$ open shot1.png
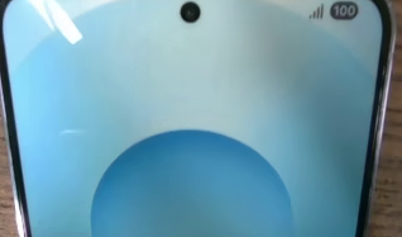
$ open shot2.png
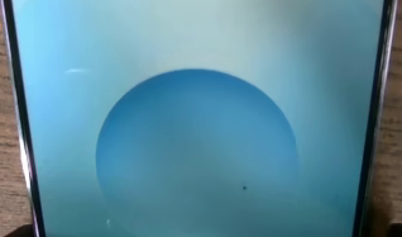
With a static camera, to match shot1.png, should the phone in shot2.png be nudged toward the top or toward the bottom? toward the bottom
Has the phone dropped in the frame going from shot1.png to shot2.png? no
